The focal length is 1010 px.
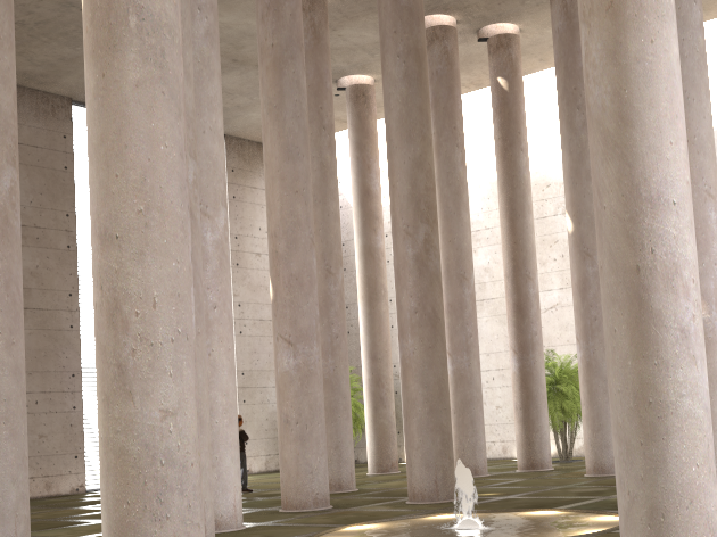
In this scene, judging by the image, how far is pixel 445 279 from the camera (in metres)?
22.6

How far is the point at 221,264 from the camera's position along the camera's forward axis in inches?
572

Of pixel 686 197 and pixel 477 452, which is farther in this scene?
pixel 477 452

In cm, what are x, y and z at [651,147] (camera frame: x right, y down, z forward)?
(233, -96, 797)

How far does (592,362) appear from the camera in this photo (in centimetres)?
1987

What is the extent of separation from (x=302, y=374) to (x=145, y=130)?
29.1 ft

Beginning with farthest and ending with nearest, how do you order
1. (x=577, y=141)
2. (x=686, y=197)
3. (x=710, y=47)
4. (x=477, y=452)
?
1. (x=710, y=47)
2. (x=477, y=452)
3. (x=577, y=141)
4. (x=686, y=197)

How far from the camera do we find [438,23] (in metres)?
23.7

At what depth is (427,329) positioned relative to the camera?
1651cm

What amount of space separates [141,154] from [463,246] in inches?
592

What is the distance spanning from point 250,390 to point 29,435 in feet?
24.6

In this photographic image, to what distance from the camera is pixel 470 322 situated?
22437 mm

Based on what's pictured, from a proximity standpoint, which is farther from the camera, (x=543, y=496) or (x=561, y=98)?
(x=561, y=98)

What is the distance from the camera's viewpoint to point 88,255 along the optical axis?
27.9 metres

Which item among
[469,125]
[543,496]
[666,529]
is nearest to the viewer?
[666,529]

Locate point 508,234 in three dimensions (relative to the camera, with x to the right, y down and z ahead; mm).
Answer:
(3492, -782, 23463)

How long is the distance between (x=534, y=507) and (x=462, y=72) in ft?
51.5

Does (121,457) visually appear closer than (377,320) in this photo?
Yes

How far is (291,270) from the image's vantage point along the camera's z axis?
1687cm

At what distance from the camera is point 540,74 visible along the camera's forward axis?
29.5 meters

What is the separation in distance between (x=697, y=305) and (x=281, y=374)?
9.76 meters

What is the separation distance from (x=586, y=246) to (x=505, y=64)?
231 inches

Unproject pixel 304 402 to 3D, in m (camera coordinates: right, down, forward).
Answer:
(-0.88, 2.20, 16.55)
